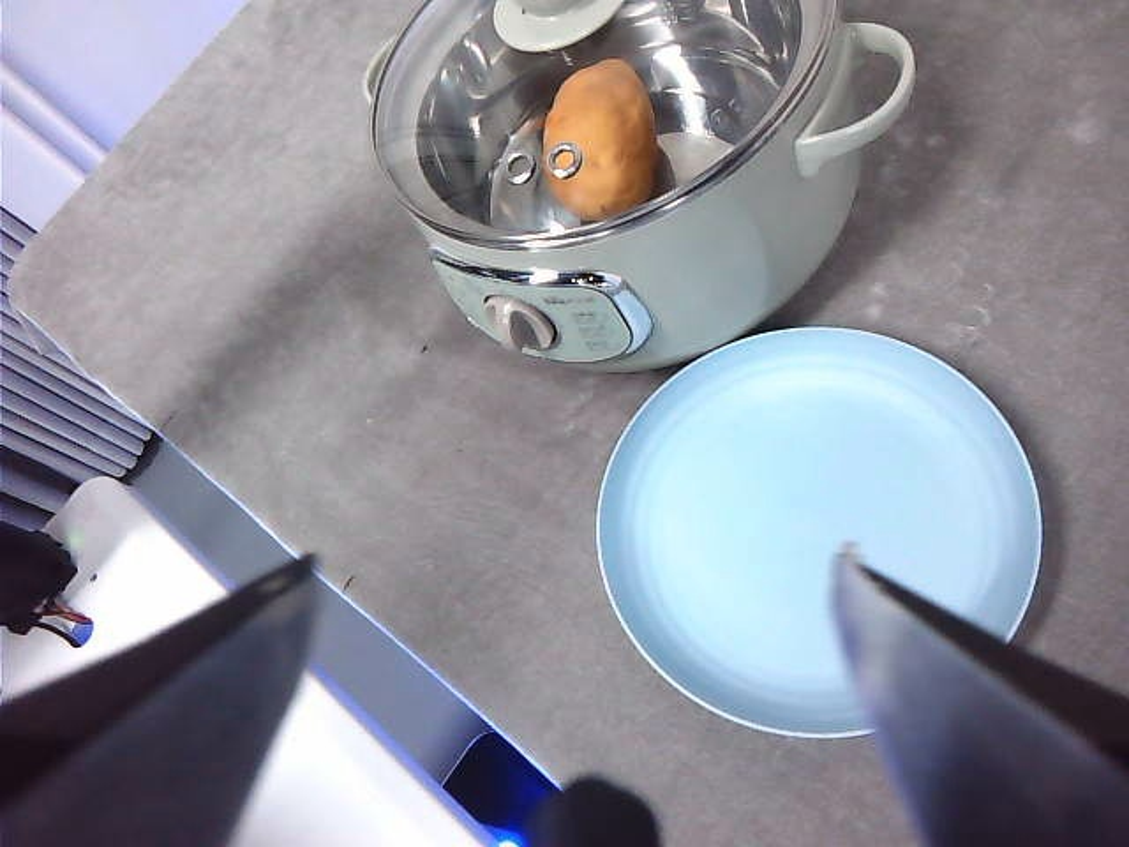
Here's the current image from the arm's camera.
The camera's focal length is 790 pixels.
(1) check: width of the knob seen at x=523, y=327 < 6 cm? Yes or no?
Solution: Yes
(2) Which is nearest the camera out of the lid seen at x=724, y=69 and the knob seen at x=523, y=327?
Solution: The knob
